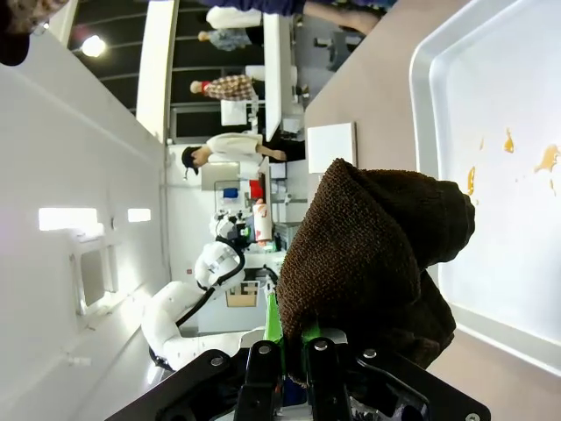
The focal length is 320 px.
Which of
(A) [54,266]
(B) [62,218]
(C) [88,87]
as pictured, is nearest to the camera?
(A) [54,266]

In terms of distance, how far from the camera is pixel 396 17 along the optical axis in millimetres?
444

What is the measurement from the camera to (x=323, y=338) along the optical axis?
101 mm

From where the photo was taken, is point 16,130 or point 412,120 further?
point 16,130

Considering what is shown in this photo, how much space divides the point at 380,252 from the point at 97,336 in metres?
3.179

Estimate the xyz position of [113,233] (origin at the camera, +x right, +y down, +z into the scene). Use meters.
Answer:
(-1.791, 0.182, 3.116)

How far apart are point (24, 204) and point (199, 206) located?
3.611 m

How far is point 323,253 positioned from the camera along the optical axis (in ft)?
0.400

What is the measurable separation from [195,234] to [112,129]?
2496 millimetres

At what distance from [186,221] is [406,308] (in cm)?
533.4

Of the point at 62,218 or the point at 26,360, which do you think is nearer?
the point at 26,360

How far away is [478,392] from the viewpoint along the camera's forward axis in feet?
0.962

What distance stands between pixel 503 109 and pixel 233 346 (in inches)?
34.73

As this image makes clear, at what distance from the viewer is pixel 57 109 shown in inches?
80.11

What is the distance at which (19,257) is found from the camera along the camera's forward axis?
1.557m

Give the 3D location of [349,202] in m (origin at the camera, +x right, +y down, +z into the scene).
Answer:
(0.027, -0.006, 0.124)

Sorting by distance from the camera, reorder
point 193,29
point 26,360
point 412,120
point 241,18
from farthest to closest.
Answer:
point 193,29 → point 241,18 → point 26,360 → point 412,120

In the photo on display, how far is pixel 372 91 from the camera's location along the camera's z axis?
57.3cm

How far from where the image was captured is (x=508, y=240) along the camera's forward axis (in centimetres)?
26.9

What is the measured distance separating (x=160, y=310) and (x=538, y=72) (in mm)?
1075

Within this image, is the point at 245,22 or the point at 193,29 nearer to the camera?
the point at 245,22

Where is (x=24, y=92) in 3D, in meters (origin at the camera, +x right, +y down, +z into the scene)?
(-1.769, -0.860, 1.582)

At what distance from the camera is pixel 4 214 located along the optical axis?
1434mm
